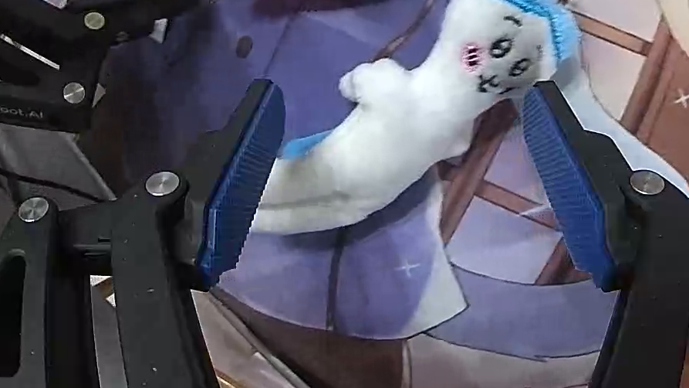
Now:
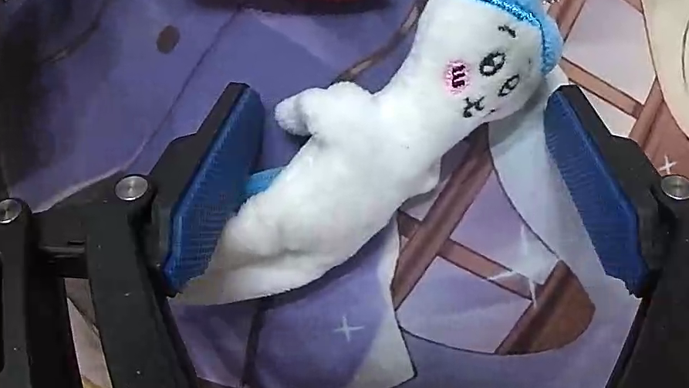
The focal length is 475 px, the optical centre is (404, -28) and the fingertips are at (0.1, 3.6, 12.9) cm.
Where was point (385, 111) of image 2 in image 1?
[416, 83]
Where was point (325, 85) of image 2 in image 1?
[370, 61]
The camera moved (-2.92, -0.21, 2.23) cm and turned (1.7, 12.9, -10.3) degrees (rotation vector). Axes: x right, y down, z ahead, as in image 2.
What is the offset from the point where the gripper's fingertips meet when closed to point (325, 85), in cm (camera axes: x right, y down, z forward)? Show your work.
Same point in image 1: (370, 61)
Lens distortion: small
Without the rotation = (370, 61) rotated by (-1.7, -12.9, 10.3) degrees = (241, 62)
Disparity in x = 241 − 325 = -84 px
Pixels from centre = 241 − 404 = -163 px
Depth = (focal length × move right − pixels from centre × move ahead) / disparity = (475 × (-2.92) − (-163) × 2.23) / (-84) = (-1387 − (-363.49)) / (-84) = -1023.51 / (-84) = 12.2 cm
Right of the camera = (x − centre x) × depth / focal length = (325 − 404) × 12.2 / 475 = -2.0 cm
Down from the camera = (y − centre y) × depth / focal length = (85 − (-28)) × 12.2 / 475 = 2.9 cm
Offset = (right, down, depth) − fingertips = (-2.0, 2.9, 12.2) − (0.1, 3.6, 12.9) = (-2.1, -0.7, -0.7) cm
Would the fingertips close on that exact spot? maybe
